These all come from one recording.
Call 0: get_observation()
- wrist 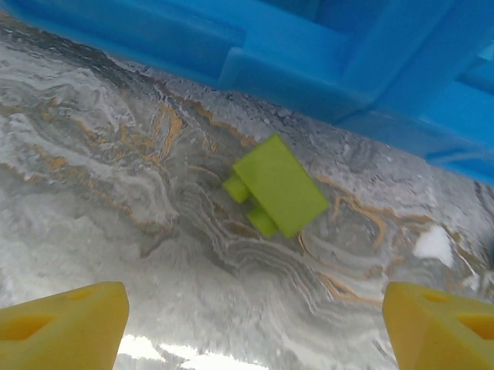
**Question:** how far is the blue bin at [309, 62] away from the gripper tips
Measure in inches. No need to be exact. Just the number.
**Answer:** 3

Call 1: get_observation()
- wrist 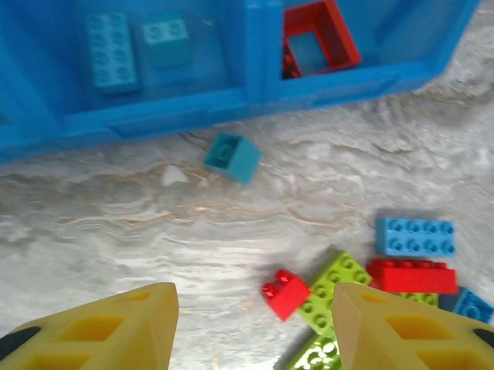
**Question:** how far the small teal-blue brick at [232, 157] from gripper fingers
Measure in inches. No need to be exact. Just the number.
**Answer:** 6

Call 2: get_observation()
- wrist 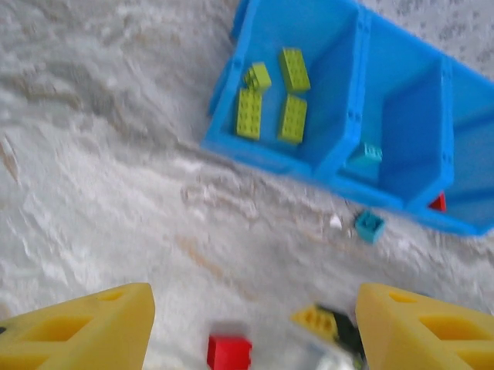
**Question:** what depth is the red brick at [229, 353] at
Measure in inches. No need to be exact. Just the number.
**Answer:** 13

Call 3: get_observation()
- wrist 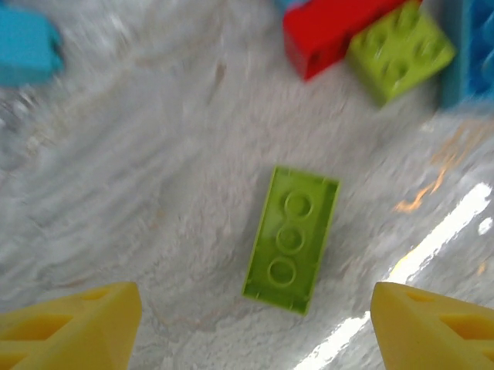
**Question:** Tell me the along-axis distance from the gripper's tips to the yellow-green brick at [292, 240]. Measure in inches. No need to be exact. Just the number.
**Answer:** 2

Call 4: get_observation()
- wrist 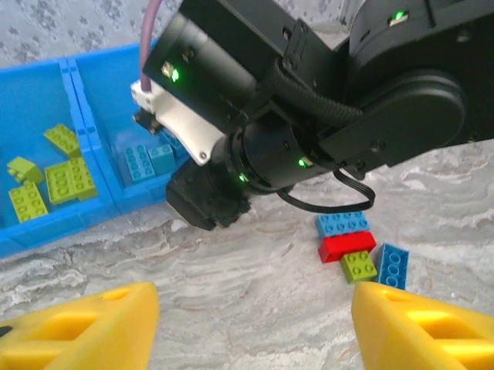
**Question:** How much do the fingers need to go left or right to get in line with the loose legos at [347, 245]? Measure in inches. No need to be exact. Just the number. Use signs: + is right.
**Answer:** 4

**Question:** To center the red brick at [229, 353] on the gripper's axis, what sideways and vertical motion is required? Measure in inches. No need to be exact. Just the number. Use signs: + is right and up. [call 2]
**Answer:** [-1, -9]

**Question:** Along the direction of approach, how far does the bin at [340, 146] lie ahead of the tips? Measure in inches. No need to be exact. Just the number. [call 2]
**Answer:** 10

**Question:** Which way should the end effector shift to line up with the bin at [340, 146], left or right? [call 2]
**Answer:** right

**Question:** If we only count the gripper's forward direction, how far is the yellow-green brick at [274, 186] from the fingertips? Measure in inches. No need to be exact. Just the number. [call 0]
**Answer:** 1

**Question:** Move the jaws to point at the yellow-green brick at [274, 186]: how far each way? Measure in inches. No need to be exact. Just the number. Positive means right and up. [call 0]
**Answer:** [0, 1]

